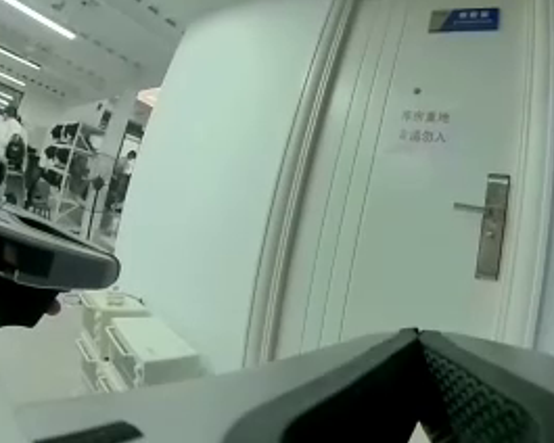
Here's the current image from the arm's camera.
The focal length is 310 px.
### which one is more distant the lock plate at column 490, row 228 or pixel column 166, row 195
Pixel column 166, row 195.

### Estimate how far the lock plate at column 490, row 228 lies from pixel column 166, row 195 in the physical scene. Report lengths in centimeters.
About 165.4 cm.

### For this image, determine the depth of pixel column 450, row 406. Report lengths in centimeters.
About 7.9 cm.

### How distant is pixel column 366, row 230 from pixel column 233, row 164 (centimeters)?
About 75.4 cm.

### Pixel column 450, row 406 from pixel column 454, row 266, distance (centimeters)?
About 95.0 cm.

